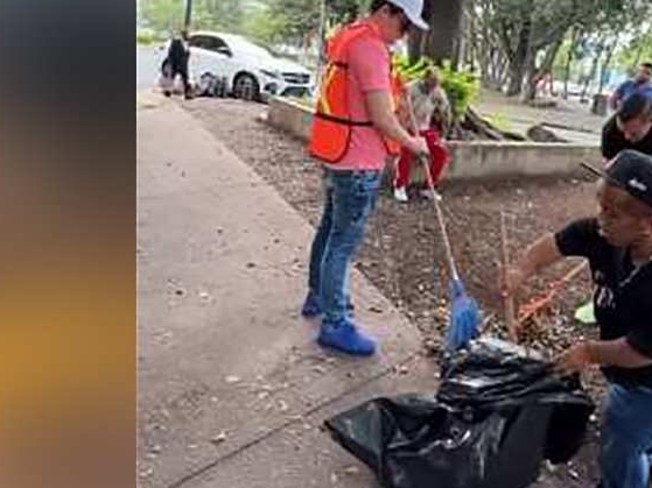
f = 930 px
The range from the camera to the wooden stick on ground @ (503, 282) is 14.1 feet.
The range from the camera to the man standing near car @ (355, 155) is 14.3 feet.
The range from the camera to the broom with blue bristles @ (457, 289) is 14.2 feet.
